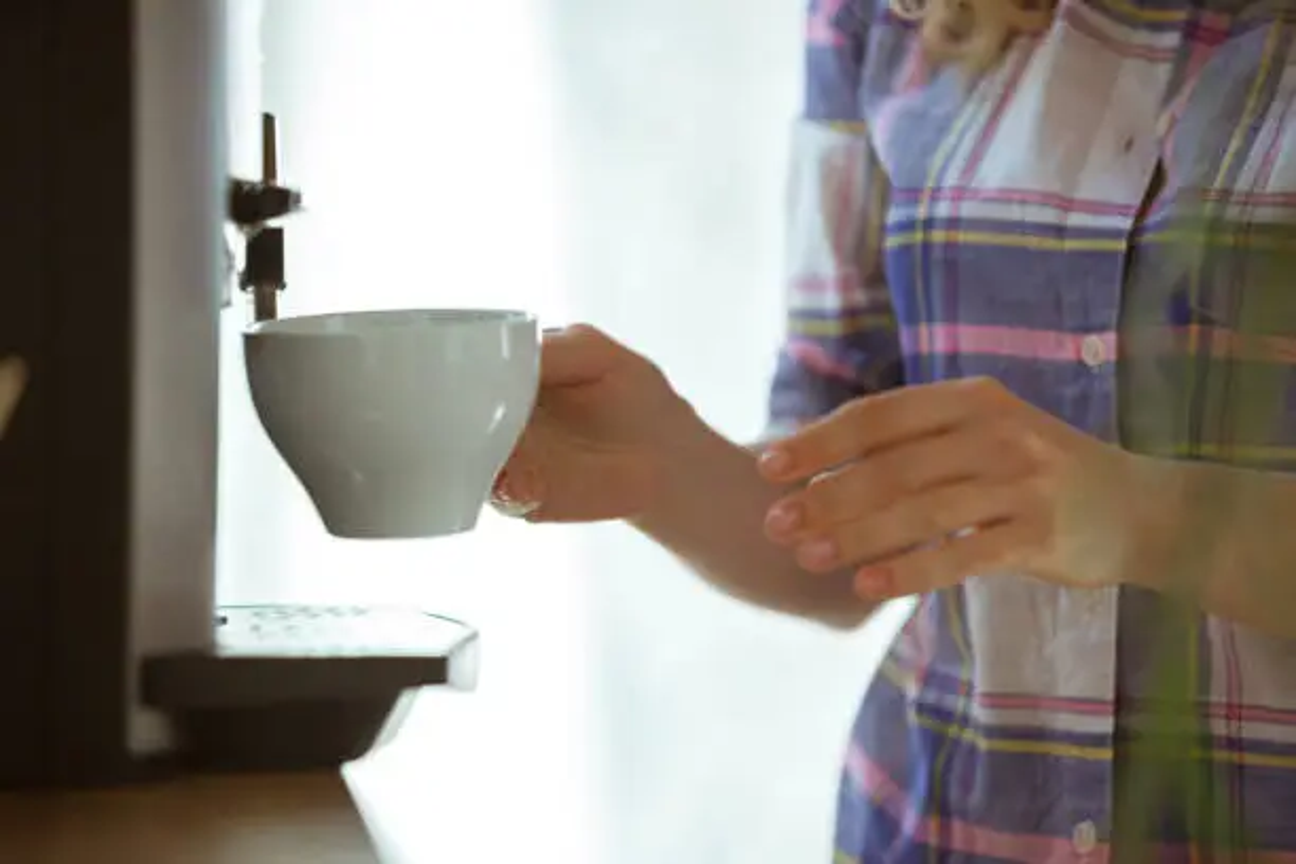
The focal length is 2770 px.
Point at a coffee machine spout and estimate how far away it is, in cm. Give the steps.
Position in the image: (263, 227)
Opposite edges: (259, 320), (265, 115)
Apparent size = √((265 - 259)² + (320 - 115)²) = 205 px
True size ≈ 7.6 cm
Distance = focal length · true size / apparent size = 2770 · 7.6 / 205 = 102.7 cm
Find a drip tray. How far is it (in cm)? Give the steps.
Position in the image: (303, 682)
Opposite edges: (147, 704), (477, 649)
Apparent size = √((477 - 147)² + (704 - 649)²) = 335 px
True size ≈ 11.8 cm
Distance = focal length · true size / apparent size = 2770 · 11.8 / 335 = 97.6 cm
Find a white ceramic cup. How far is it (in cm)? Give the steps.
Position in the image: (394, 411)
Opposite edges: (257, 414), (530, 409)
Apparent size = √((530 - 257)² + (414 - 409)²) = 273 px
True size ≈ 9.1 cm
Distance = focal length · true size / apparent size = 2770 · 9.1 / 273 = 92.3 cm
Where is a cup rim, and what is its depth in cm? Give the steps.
Position in the image: (380, 314)
Opposite edges: (246, 327), (534, 314)
Apparent size = √((534 - 246)² + (327 - 314)²) = 288 px
True size ≈ 9.9 cm
Distance = focal length · true size / apparent size = 2770 · 9.9 / 288 = 95.2 cm
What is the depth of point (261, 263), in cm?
102.8
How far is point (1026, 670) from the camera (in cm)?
134.2
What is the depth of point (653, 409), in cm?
130.0
